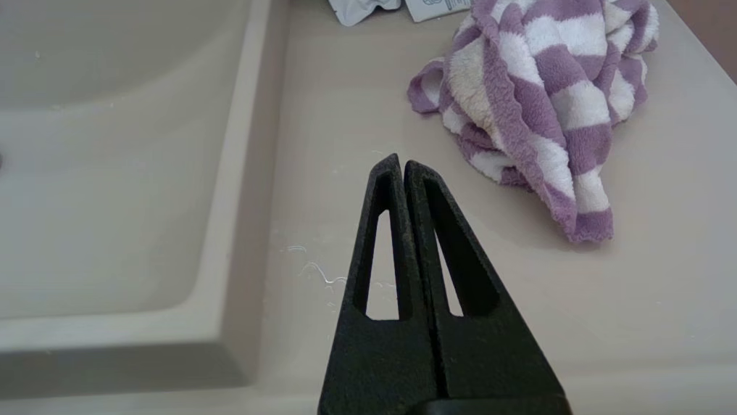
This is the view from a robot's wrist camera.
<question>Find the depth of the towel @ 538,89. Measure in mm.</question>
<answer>271</answer>
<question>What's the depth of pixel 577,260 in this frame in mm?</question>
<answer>284</answer>
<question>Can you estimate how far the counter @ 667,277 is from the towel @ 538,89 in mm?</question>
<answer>136</answer>
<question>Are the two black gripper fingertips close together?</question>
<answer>Yes, the tips of the two black fingers are almost touching.</answer>
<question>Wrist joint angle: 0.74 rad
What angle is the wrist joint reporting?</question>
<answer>The wrist joint is reporting an angle of 0.74 rad.</answer>
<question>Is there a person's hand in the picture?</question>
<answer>No, none visible</answer>
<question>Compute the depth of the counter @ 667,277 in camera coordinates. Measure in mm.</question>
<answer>275</answer>
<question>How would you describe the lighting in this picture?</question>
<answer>Dim and soft</answer>
